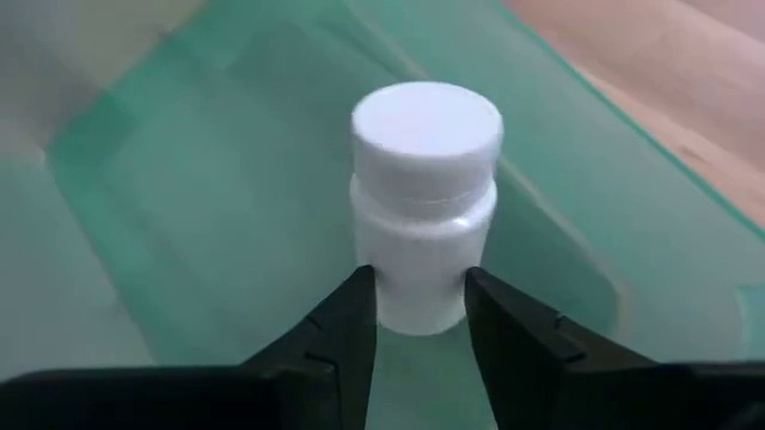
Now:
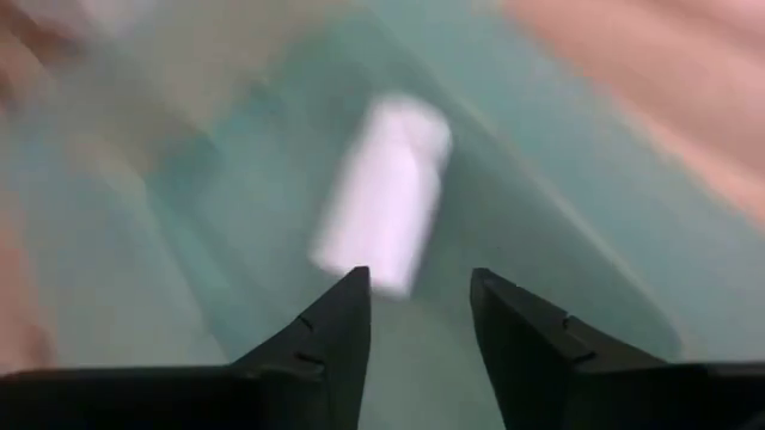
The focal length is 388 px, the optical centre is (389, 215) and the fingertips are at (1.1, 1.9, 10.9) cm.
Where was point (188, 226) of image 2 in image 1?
[95, 197]
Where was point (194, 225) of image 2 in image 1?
[102, 195]
